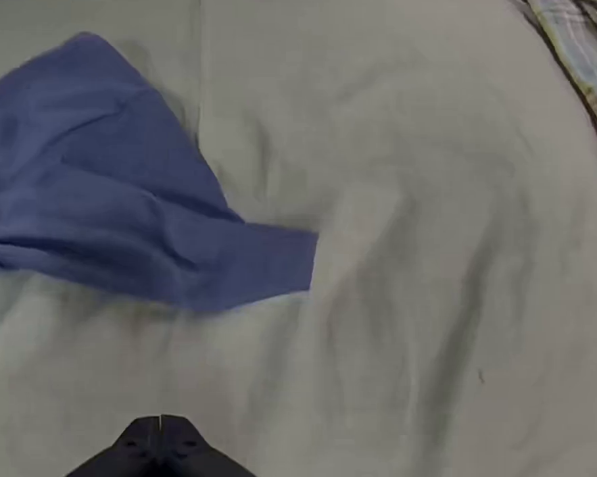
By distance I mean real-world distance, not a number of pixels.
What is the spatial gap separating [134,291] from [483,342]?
0.529 ft

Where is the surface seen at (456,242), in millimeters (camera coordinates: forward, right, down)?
(188, 80, 1)

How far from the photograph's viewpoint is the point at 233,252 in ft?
0.572

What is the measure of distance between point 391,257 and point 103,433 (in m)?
0.149

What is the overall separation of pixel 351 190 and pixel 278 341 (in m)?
0.088

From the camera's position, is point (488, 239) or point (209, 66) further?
point (209, 66)

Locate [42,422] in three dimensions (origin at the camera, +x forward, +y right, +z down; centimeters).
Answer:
(13.0, -10.8, 8.4)

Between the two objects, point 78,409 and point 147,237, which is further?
point 147,237

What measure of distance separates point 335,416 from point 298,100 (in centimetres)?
18.6

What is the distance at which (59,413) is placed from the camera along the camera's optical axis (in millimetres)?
132

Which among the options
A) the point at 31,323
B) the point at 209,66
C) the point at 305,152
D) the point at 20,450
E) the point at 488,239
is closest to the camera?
the point at 20,450

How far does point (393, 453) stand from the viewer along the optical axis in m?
0.134

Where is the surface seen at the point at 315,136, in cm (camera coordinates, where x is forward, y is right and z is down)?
(22.2, 1.2, -5.8)

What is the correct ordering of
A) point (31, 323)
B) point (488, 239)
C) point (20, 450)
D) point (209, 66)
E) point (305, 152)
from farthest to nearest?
point (209, 66) > point (305, 152) > point (488, 239) > point (31, 323) > point (20, 450)

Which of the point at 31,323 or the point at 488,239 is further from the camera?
the point at 488,239

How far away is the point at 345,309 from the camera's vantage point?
166 mm

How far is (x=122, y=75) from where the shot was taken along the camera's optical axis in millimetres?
233

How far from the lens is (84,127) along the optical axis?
212mm

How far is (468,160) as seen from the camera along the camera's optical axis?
8.68 inches

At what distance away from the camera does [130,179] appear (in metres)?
0.193

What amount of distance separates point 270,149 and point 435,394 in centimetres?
14.9

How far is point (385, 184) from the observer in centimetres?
20.5

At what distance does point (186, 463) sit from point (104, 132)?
0.205 meters
